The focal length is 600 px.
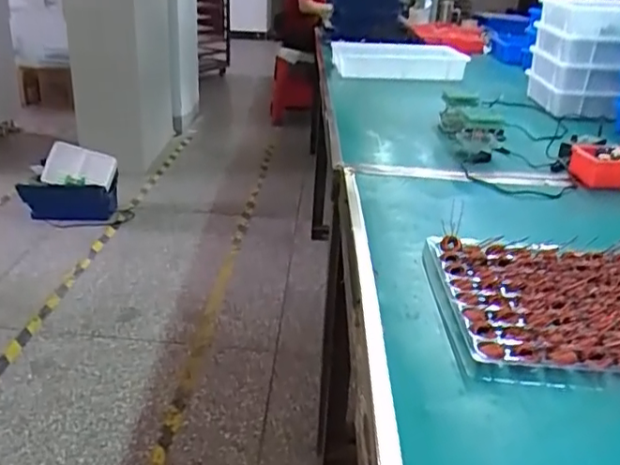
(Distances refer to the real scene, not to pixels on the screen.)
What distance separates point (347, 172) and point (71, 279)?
128.4 centimetres

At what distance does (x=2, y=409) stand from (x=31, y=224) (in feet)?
3.317

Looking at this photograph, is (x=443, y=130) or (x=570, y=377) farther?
(x=443, y=130)

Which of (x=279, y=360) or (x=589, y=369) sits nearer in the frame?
(x=589, y=369)

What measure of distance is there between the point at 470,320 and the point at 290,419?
97.5 centimetres

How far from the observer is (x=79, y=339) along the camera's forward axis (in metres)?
1.722

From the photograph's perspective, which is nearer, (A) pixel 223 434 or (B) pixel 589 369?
(B) pixel 589 369

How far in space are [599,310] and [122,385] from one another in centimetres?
126.6

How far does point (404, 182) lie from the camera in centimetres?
107.2

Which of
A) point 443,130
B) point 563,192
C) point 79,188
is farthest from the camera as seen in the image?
point 79,188

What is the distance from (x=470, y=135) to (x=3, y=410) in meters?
1.298

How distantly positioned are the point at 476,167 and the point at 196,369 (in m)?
0.948

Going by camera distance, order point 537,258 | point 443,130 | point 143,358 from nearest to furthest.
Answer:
point 537,258 < point 443,130 < point 143,358

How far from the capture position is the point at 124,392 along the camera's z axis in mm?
1573

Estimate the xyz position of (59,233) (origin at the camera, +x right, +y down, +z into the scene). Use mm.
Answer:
(-999, 6, 2372)

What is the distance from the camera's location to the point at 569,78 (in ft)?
5.097

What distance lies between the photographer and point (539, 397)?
22.19 inches

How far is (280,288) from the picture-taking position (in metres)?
2.004

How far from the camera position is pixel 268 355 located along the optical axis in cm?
175.7

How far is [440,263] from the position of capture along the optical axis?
0.765 m

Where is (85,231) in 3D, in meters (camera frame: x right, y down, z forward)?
(-0.905, -0.006, 2.403)

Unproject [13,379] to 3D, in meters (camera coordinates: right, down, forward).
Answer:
(-0.798, 0.395, 1.596)

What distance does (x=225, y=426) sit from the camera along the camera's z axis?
4.899 feet
